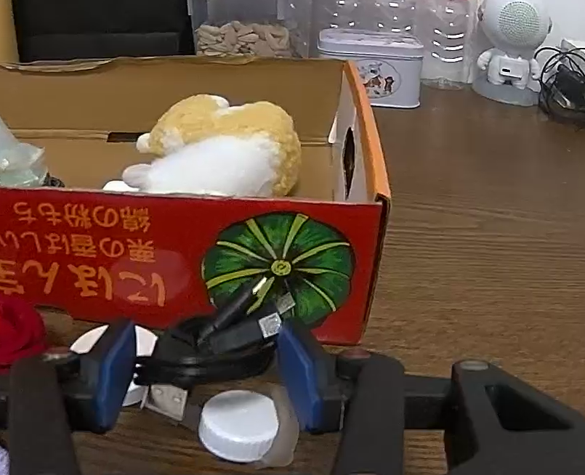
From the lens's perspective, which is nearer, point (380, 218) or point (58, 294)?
point (380, 218)

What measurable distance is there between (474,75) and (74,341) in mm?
548

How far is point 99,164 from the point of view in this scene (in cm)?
38.1

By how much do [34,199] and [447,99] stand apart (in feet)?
1.555

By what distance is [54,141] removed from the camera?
0.417 metres

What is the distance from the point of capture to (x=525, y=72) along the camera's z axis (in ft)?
1.865

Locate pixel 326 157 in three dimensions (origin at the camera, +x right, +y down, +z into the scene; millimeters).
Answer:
(26, -59, 400)

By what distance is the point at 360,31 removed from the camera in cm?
55.1

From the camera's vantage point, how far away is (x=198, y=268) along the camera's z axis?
211 mm

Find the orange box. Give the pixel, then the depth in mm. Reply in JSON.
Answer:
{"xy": [91, 253], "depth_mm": 210}

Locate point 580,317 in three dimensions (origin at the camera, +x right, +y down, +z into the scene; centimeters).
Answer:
(15.2, 4.3, 25.2)

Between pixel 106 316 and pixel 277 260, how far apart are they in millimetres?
84

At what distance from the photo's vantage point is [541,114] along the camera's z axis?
0.541 metres

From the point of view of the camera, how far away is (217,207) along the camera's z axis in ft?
0.641

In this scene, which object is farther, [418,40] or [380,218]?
[418,40]

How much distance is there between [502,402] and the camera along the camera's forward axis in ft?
0.282

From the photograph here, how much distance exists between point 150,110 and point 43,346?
26.9 centimetres

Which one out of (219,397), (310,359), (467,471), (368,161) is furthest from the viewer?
(368,161)

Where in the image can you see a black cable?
(214, 351)
